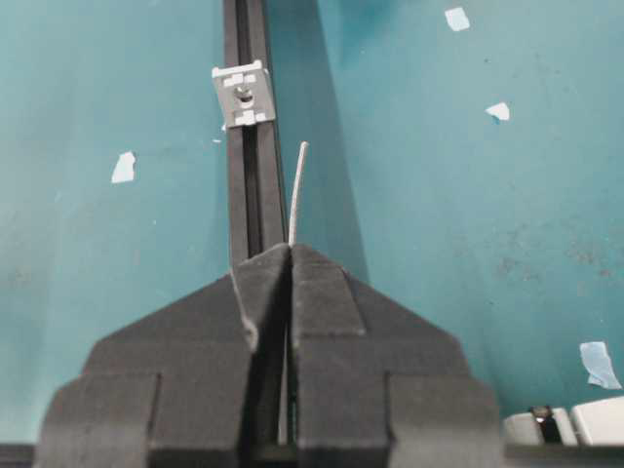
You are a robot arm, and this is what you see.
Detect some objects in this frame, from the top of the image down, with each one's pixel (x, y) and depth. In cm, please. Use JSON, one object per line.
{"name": "white paper scrap", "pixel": [457, 19], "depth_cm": 33.5}
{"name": "white plastic connector", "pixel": [244, 93], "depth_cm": 24.6}
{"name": "white paper scrap", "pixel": [500, 111], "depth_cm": 29.2}
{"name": "white paper scrap", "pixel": [124, 170], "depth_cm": 30.4}
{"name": "black metal rail", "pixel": [256, 209], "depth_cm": 23.6}
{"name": "white paper scrap", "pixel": [596, 359], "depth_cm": 21.9}

